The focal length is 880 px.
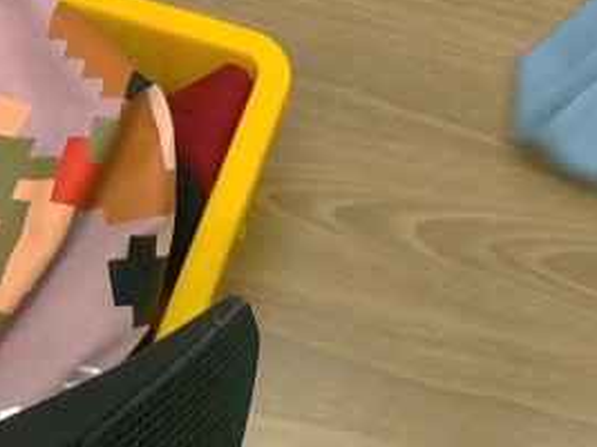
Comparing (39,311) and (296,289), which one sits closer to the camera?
(39,311)

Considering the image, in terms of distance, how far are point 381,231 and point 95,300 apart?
0.472 ft

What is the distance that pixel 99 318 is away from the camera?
10.48 inches

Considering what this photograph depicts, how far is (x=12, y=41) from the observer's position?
29.7 centimetres

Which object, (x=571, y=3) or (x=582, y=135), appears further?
(x=571, y=3)

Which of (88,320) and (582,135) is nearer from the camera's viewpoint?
(88,320)

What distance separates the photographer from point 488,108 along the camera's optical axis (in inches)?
15.75

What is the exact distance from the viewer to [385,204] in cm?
38.0

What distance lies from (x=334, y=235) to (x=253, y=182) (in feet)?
0.223

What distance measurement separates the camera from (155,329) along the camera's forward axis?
30.1 centimetres

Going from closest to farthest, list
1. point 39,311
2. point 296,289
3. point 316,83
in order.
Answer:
point 39,311 < point 296,289 < point 316,83

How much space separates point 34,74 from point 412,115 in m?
0.170

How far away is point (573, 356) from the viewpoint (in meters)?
0.355

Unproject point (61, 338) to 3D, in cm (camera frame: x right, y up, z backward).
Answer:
(-6.5, -3.2, -26.3)

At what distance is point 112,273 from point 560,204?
20.5 cm

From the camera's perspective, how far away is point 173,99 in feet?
1.133

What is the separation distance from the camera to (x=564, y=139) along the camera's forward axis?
385mm

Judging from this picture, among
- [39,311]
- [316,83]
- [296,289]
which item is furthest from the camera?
[316,83]

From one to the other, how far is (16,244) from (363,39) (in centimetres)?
20.4

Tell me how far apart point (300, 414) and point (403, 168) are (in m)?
0.116

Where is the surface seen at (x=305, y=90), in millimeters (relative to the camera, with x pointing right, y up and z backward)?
(4, 60, -401)

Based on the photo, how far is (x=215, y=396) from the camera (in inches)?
5.18

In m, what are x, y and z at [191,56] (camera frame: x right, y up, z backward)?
(-0.039, 0.063, -0.344)
